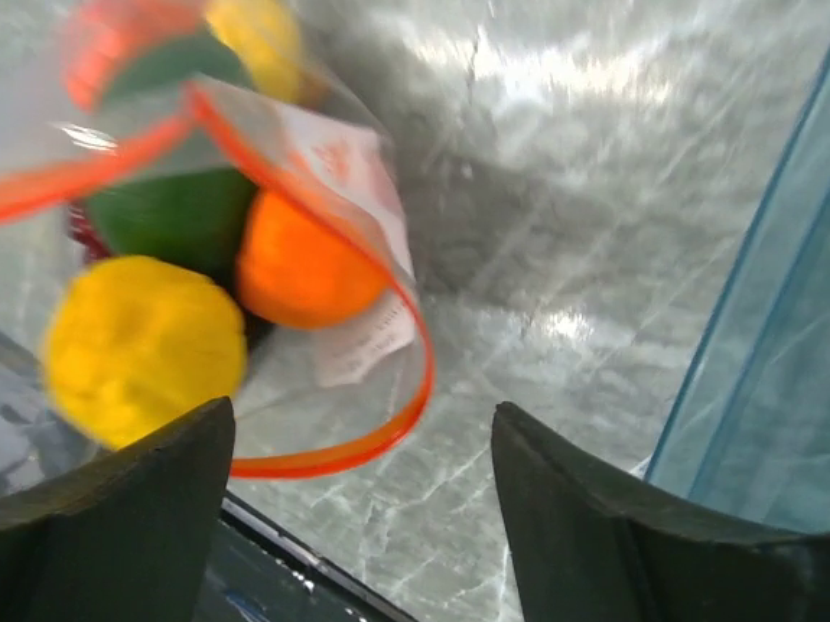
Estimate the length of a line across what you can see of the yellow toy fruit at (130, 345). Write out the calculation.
Physical span: about 6.2 cm
Endpoints: (47, 386), (229, 298)
Span in the image = sqrt((229 - 47)^2 + (386 - 298)^2) = 202 px
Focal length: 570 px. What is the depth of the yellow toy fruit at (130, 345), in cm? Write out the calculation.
Depth = focal length * physical span / span in the image = 570 * 6.2 / 202 = 17.5 cm
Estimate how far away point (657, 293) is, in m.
0.222
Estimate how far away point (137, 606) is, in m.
0.094
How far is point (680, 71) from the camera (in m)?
0.200
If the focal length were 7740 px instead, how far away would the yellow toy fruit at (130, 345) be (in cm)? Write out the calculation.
Depth = focal length * physical span / span in the image = 7740 * 6.2 / 202 = 237.6 cm
